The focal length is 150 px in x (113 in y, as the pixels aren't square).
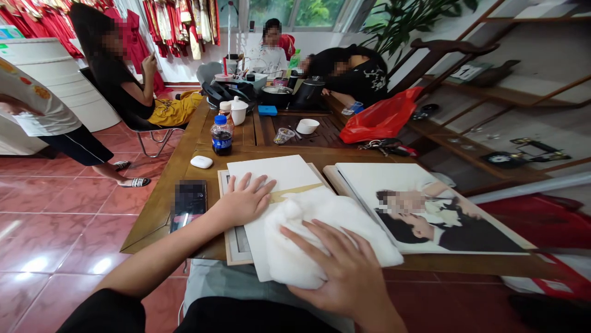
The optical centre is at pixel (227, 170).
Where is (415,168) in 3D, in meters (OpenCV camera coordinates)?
(0.498, -0.007, 0.392)

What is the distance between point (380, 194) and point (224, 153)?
41.0 centimetres

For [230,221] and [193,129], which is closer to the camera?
[230,221]

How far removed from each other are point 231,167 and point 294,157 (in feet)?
0.558

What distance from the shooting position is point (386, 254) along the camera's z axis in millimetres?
219

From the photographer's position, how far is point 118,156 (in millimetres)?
1586

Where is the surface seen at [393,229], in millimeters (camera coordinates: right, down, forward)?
(311, 148, 277)

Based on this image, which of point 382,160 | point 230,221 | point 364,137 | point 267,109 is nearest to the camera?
point 230,221

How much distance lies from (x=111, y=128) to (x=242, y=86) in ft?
7.445

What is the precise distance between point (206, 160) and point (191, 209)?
0.186 m

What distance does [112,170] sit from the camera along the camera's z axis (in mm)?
1168

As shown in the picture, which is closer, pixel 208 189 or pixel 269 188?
pixel 269 188

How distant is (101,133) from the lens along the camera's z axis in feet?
6.831

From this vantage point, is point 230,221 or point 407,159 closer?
point 230,221

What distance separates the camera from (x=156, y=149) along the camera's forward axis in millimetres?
1736

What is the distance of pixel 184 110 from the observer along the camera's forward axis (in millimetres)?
1078

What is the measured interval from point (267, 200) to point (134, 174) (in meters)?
1.394

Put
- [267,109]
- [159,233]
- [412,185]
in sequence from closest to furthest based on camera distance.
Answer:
[159,233], [412,185], [267,109]

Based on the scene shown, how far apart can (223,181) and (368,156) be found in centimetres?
51.4

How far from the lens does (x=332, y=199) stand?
0.945 ft

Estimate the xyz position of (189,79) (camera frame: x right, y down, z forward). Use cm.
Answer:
(-79.6, -246.2, 302.2)

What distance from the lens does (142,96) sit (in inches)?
36.48

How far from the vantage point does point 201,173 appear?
42.9 cm
